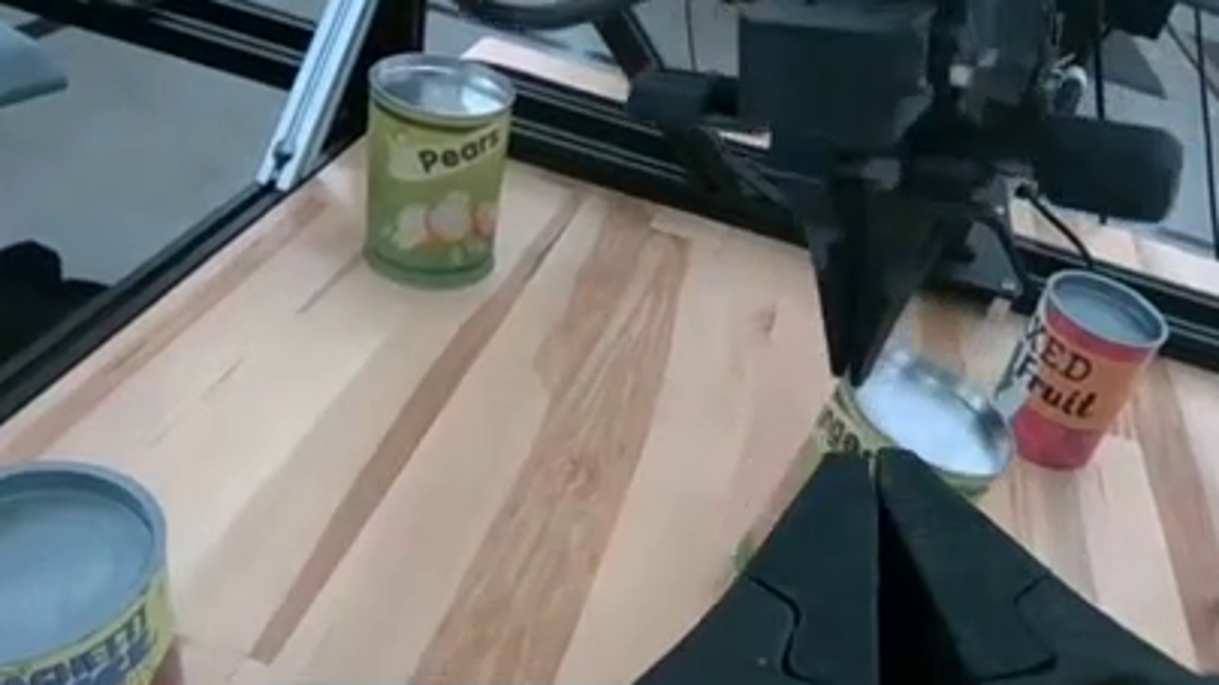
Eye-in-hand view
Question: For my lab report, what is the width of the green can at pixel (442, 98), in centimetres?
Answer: 6.3 centimetres or so.

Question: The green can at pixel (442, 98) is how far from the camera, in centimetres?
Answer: The green can at pixel (442, 98) sits about 47.3 centimetres away.

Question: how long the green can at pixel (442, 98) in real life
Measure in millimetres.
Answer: around 115 millimetres

